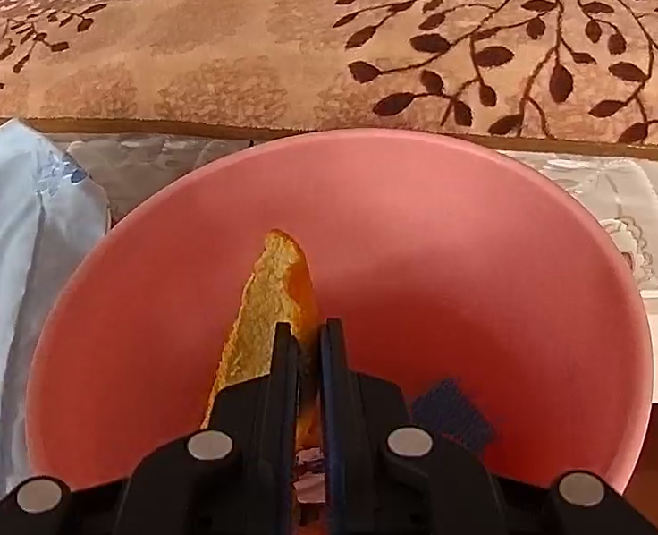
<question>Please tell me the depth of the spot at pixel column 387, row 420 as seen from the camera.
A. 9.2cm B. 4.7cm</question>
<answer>A</answer>
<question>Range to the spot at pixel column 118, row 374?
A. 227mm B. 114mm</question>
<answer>A</answer>
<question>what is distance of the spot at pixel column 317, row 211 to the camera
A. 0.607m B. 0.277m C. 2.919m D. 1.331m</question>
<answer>B</answer>
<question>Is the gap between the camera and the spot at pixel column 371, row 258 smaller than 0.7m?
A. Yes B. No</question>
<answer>A</answer>
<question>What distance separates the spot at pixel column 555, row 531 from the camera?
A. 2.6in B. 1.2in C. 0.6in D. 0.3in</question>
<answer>A</answer>
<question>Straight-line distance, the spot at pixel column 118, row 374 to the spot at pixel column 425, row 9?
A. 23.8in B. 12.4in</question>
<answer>B</answer>
